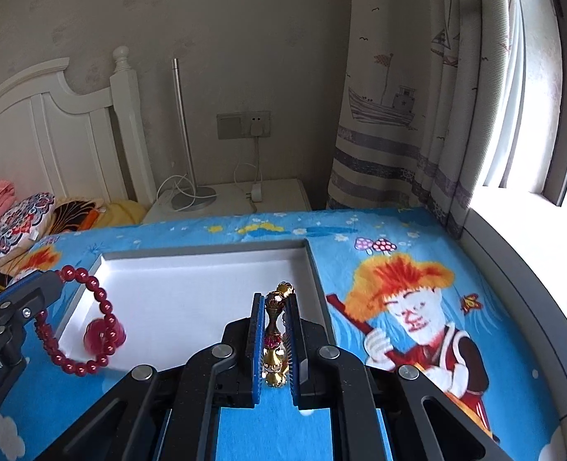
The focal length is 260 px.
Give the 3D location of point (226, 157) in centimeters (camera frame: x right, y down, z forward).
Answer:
(-19.8, -25.5, 85.0)

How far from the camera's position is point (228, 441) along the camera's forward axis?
14.8cm

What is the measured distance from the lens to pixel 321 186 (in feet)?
3.084

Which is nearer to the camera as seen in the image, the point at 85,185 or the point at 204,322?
the point at 204,322

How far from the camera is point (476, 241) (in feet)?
1.032

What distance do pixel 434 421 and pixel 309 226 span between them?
0.351 m

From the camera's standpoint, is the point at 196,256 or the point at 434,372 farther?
the point at 196,256

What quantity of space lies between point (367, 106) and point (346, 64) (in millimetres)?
340

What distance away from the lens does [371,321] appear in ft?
0.808

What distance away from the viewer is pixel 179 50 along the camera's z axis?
62.6 centimetres

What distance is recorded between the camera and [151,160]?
2.691 feet

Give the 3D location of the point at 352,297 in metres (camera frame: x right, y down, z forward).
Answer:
(0.079, 0.075, 0.276)

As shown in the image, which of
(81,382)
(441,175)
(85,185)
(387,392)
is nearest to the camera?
(387,392)

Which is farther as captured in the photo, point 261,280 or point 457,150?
point 457,150

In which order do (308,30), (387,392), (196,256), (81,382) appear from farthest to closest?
(308,30)
(196,256)
(81,382)
(387,392)

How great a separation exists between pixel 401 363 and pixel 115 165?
991mm

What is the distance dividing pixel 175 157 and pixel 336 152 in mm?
555

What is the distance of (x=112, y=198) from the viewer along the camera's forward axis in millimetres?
833

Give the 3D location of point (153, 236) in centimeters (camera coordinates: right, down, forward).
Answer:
(-20.6, 0.8, 37.1)

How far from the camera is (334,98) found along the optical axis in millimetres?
770

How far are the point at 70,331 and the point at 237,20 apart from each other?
0.885 meters

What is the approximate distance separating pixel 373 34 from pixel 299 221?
46.6 centimetres

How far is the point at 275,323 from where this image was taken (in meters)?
0.121
